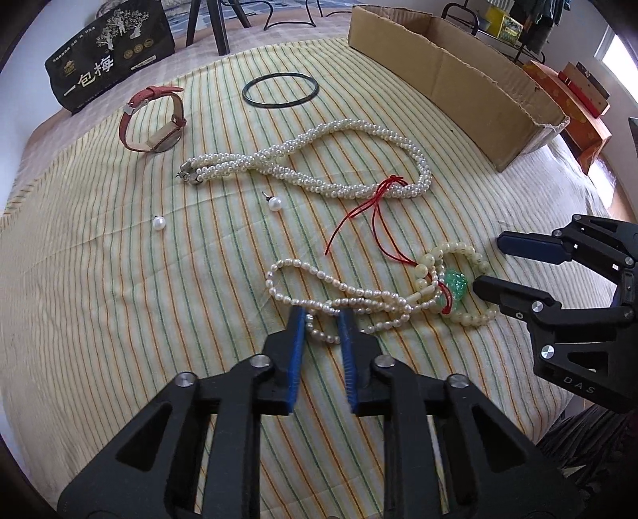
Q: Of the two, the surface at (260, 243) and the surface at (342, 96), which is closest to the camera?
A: the surface at (260, 243)
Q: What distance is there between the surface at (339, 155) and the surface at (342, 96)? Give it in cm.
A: 7.5 centimeters
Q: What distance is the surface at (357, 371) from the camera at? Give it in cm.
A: 7.4 centimeters
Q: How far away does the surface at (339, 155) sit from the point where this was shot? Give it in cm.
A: 15.7 centimeters
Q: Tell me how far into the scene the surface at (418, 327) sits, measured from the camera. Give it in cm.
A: 11.9 centimeters
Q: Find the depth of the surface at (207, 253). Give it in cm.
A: 12.7 centimeters
